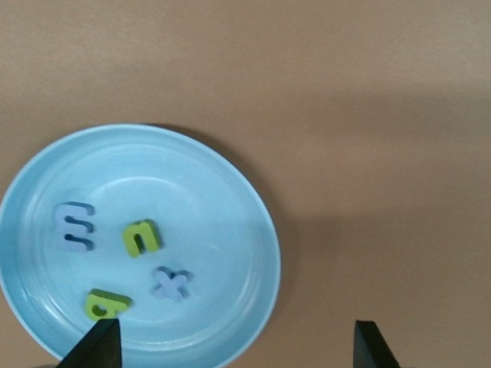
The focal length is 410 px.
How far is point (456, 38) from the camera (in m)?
0.27
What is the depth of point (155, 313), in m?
0.32
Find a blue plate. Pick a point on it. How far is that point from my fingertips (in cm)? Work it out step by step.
Where the fingertips would meet: at (237, 343), depth ≈ 16.4 cm
Blue plate: at (194, 272), depth ≈ 30.7 cm
Ahead = object depth - fingertip depth = 30.7 - 16.4 = 14.3 cm
Right of the fingertips ≈ -4.1 cm
Down from the fingertips ≈ 0.0 cm
Distance = √(ahead² + right² + down²) = √(14.3² + (-4.1)² + 0.0²) = 14.9 cm
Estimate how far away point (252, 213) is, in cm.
28.6
